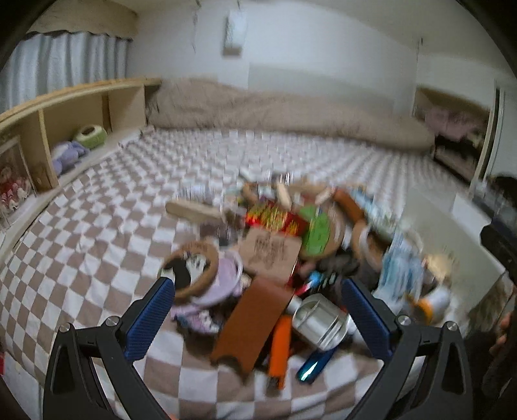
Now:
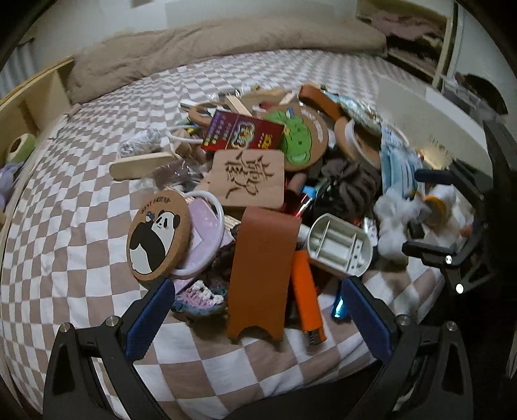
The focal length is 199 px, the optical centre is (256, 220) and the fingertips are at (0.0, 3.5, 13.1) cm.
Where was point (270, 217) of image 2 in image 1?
[273, 288]
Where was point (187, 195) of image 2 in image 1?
[221, 250]
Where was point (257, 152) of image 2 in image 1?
[282, 238]
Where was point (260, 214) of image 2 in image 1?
[267, 284]
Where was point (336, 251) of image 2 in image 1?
[316, 325]
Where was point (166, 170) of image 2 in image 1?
[211, 226]
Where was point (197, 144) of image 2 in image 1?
[241, 216]
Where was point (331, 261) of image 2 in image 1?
[309, 331]
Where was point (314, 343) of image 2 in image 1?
[271, 387]
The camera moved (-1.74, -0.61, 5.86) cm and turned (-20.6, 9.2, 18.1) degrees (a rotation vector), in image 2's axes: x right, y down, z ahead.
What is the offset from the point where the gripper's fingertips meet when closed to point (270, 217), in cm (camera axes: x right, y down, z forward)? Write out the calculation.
Match in image 1: (273, 288)
Lens distortion: too large to triangulate
Estimated depth ≈ 14.0 cm
Right of the camera = (x - centre x) · depth / focal length = (270 - 256) · 14.0 / 199 = 1.0 cm
Down from the camera = (y - centre y) · depth / focal length = (217 - 220) · 14.0 / 199 = -0.2 cm
From the fingertips = (right, down, depth) - fingertips = (1.0, -0.2, 14.0) - (0.0, 3.5, 13.1) = (1.0, -3.7, 0.9) cm
Would closing now pinch that exact spot? no
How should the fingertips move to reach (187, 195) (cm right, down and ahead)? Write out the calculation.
Match in image 1: (221, 250)
Lens distortion: small
Corrected for the turn = (221, 250) rotated by (20.6, -9.2, -18.1) degrees = (187, 194)
Shift in y = 194 - 195 = -1 px, too small to triangulate
Estimated depth ≈ 17.4 cm
Right of the camera ≈ -6.3 cm
Down from the camera ≈ -2.3 cm
From the fingertips = (right, down, depth) - fingertips = (-6.3, -2.3, 17.4) - (0.0, 3.5, 13.1) = (-6.3, -5.8, 4.3) cm
Would closing now pinch that exact spot? no
